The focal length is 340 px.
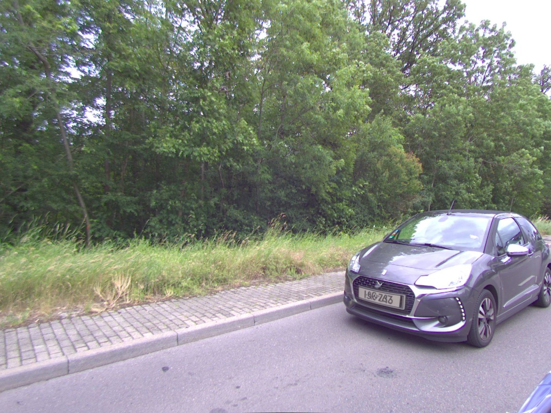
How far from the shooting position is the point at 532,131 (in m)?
23.2

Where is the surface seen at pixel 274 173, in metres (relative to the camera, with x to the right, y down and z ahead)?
(-0.03, -1.32, 14.08)

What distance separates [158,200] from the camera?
11.5 meters

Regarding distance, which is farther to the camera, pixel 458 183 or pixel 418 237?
pixel 458 183

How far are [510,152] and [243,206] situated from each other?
21.6 metres

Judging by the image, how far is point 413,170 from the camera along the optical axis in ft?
53.4

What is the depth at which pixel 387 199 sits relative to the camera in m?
16.6

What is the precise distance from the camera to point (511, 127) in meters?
24.5

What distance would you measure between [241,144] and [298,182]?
331 cm

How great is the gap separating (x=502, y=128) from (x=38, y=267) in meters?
29.0

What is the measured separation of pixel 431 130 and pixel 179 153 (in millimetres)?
16839

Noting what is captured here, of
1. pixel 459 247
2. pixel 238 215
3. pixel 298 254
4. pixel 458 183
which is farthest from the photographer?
pixel 458 183

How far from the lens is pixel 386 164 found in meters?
16.3

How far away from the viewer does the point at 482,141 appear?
26.9 m

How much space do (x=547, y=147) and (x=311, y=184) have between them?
21123 millimetres

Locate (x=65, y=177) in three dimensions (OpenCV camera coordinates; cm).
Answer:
(-645, -87, 1068)

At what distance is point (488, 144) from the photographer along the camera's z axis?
22.4 meters

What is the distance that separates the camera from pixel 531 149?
24020mm

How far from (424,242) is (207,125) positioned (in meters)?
7.40

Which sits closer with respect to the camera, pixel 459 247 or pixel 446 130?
pixel 459 247

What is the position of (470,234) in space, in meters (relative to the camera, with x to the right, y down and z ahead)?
(3.24, 0.45, 5.58)

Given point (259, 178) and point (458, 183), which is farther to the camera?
point (458, 183)

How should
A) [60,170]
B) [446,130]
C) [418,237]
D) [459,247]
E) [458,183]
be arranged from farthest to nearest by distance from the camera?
1. [458,183]
2. [446,130]
3. [60,170]
4. [418,237]
5. [459,247]
